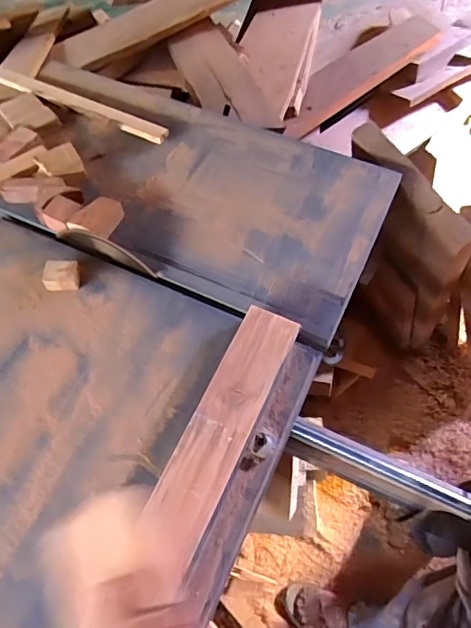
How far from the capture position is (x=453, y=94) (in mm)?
1929

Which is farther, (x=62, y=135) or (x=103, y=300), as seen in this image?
(x=62, y=135)

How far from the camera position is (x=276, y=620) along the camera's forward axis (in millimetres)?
1181

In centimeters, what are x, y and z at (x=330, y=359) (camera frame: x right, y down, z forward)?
(20.5, 9.8, 102.7)

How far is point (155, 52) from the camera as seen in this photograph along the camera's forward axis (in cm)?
146.0

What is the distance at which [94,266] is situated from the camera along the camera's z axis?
81.3cm

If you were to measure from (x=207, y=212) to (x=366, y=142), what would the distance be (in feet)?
1.21

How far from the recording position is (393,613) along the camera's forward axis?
89.4 cm

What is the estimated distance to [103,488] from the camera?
2.111 feet

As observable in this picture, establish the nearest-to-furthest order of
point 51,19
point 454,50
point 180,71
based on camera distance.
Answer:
point 180,71 < point 51,19 < point 454,50

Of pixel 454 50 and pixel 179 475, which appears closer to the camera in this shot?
pixel 179 475

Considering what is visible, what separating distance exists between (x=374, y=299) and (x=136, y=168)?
2.777 feet

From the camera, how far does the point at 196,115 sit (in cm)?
99.1

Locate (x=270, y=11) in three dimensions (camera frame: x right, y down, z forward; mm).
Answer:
(138, -1204, 1902)

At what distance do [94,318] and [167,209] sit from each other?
0.832ft

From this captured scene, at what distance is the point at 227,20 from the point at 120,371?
2.26 m

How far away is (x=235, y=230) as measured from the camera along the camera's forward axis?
2.858 ft

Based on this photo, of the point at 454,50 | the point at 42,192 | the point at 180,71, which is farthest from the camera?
the point at 454,50

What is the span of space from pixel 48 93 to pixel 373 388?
3.804ft

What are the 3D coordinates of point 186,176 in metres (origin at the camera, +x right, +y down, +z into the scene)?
(-0.096, -0.266, 0.929)

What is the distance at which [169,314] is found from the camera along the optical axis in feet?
2.57

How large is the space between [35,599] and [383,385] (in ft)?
3.70
